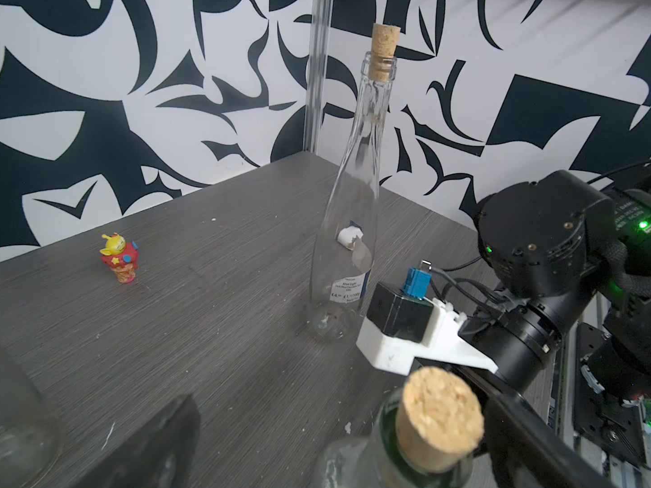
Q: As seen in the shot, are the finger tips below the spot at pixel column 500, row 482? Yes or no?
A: No
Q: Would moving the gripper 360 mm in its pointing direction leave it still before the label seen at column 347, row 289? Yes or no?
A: No
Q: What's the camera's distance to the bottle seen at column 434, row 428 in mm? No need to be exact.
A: 89
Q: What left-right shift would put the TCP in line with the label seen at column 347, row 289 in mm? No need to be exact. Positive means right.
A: 13
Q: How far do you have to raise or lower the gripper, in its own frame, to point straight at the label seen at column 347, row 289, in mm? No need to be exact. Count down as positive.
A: 114
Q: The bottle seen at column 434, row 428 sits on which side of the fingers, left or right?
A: right
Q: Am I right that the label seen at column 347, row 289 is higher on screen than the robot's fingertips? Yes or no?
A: Yes
